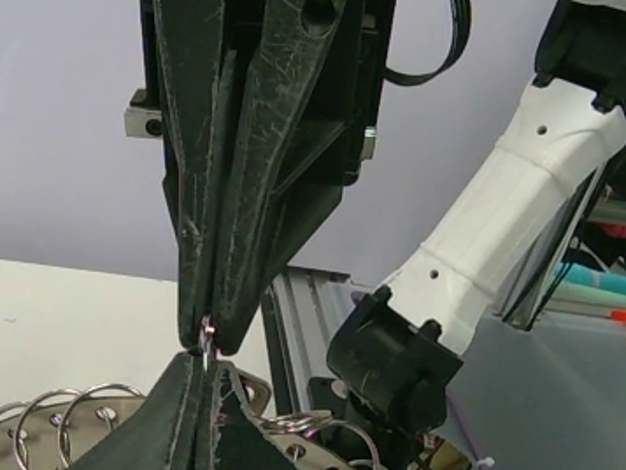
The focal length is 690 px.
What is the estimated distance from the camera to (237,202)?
15.9 centimetres

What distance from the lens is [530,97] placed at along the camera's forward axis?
0.501 meters

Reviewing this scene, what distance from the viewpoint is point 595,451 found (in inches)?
26.61

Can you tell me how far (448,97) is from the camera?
0.757 m

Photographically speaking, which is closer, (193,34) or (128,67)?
(193,34)

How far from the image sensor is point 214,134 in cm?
16.2

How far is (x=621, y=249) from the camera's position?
147.2 centimetres

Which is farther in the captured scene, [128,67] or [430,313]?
[128,67]

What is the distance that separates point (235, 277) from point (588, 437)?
0.636m

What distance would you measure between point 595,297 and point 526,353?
0.697 feet

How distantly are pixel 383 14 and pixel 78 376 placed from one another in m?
0.471

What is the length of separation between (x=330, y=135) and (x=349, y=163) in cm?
2.1

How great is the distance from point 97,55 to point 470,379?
50.2cm

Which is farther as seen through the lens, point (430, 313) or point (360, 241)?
point (360, 241)

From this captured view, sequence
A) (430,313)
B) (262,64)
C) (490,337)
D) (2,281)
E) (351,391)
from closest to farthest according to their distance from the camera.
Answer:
(262,64), (430,313), (351,391), (2,281), (490,337)

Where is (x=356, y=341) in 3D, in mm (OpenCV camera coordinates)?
(31, 78, 507)

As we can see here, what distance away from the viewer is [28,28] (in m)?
0.656

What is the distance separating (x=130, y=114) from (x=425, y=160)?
0.601 meters

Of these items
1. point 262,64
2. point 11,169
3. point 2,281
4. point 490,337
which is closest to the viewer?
point 262,64

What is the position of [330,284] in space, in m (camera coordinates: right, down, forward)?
(0.019, 0.060, 0.830)

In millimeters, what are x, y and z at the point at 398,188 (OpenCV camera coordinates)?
(94, -51, 799)

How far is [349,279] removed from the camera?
0.847 metres

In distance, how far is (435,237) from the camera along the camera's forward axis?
1.661 ft
